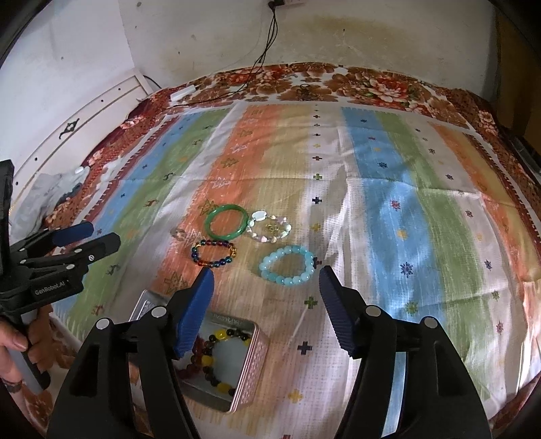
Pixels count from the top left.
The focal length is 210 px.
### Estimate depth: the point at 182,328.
6.9 centimeters

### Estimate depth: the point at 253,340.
15.1 centimeters

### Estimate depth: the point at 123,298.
24.8 centimeters

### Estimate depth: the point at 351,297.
8.5 centimeters

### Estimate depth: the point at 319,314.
21.7 centimeters

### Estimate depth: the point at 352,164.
37.9 centimeters

